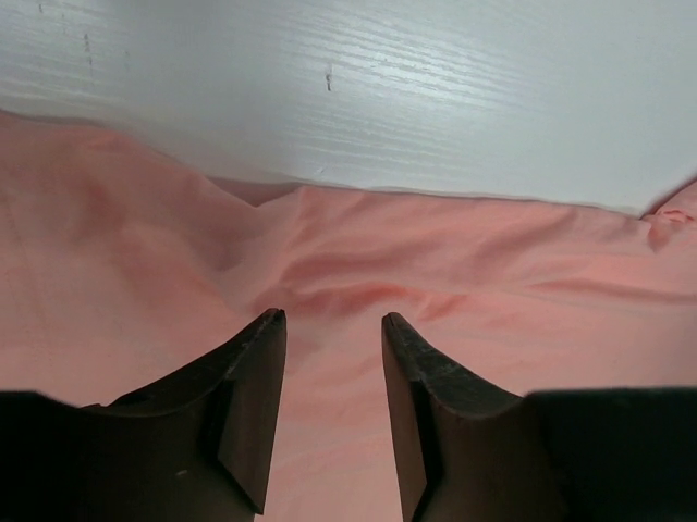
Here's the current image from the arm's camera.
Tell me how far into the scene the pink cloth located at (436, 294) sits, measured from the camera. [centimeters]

approx. 24.2 cm

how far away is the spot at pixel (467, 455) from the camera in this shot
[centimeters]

approx. 5.2 cm

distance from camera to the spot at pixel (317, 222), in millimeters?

approx. 191 mm

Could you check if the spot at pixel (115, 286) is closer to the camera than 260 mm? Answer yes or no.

yes

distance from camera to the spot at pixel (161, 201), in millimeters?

approx. 165 mm

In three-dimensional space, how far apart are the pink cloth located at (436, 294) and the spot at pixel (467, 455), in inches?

approx. 7.6 in

